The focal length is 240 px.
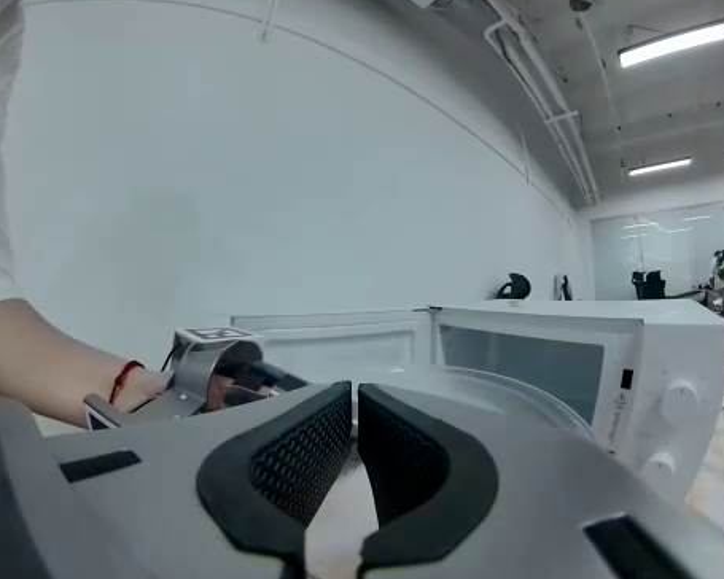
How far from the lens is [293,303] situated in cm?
76.4

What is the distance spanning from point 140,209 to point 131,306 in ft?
0.872

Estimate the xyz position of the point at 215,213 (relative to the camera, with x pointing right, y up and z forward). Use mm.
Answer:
(-428, 215, 611)

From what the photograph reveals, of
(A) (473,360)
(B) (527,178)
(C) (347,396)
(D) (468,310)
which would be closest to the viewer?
(C) (347,396)

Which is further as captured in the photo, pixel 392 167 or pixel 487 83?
pixel 487 83

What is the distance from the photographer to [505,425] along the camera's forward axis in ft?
0.220

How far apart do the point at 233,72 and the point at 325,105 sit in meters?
0.376

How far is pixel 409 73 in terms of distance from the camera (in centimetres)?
109.6

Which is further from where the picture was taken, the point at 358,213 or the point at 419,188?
the point at 419,188

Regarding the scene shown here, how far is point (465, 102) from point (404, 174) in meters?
1.125

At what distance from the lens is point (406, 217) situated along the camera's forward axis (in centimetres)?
105.4

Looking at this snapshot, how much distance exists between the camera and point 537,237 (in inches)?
85.59

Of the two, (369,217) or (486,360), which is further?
(369,217)

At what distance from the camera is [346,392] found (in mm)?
101

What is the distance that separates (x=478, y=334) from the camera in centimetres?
53.5

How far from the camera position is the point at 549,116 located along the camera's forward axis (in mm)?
1796

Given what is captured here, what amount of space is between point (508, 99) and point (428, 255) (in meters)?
2.526

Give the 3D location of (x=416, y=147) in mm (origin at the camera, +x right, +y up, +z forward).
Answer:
(285, 730, 1101)

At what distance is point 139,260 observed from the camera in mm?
498

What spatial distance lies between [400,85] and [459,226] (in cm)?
87.1

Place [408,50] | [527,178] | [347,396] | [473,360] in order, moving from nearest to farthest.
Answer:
[347,396] → [473,360] → [408,50] → [527,178]

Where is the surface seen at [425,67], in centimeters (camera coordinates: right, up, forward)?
(43.9, 146.0, 119.3)

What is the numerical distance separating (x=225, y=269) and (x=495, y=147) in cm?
217.0
